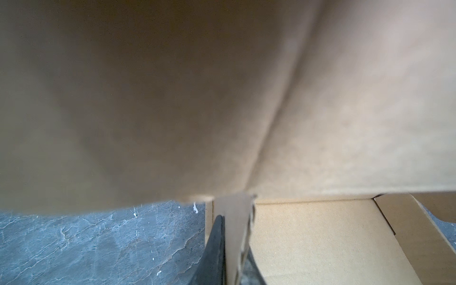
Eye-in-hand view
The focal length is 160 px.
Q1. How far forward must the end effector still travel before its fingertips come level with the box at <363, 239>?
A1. 2.0 inches

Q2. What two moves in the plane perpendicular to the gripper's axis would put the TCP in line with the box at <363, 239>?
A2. 6.2 inches to the right and 3.7 inches down

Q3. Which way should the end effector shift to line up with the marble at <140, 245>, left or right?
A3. Left

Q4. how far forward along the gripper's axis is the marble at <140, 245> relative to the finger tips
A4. 2.0 inches

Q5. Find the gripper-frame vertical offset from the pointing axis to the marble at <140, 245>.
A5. 4.1 inches down

